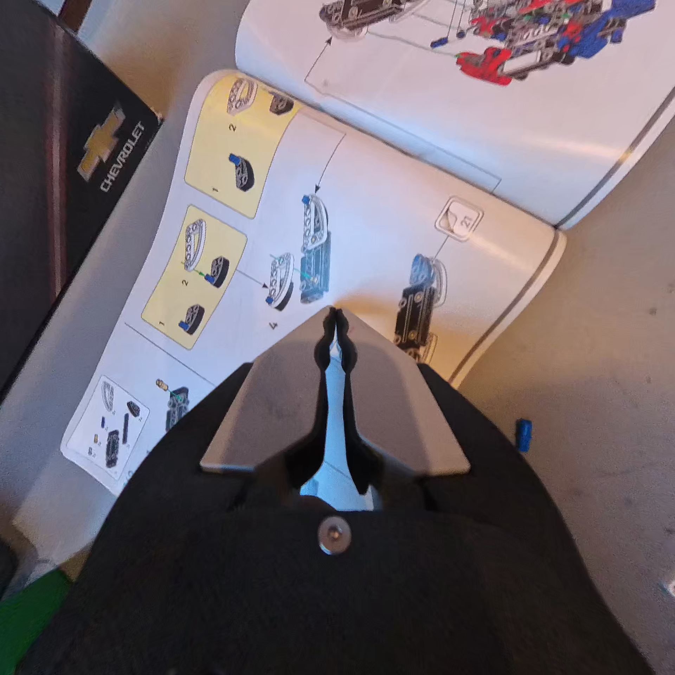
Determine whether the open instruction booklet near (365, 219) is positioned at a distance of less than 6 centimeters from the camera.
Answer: No.
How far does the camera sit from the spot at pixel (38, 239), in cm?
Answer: Roughly 16.2 centimeters.
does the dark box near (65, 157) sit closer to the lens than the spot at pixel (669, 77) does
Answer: No.
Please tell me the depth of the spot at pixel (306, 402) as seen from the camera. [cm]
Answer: Roughly 8.1 centimeters.
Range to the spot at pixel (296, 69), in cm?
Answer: Roughly 14.3 centimeters.
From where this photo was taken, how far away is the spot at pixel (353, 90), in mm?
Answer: Roughly 137 millimeters.
